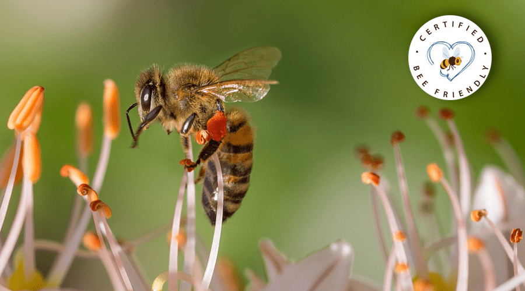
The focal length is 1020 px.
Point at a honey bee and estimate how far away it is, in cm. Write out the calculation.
Location: (210, 117)
Opposite edges: (203, 67), (224, 219)
Apparent span = sqrt((224 - 203)^2 + (219 - 67)^2) = 153 px
Physical span: about 1.0 cm
Depth = focal length * physical span / apparent span = 1020 * 1.0 / 153 = 6.7 cm
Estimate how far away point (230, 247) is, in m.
0.088
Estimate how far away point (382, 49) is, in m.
0.089
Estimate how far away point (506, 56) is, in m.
0.080
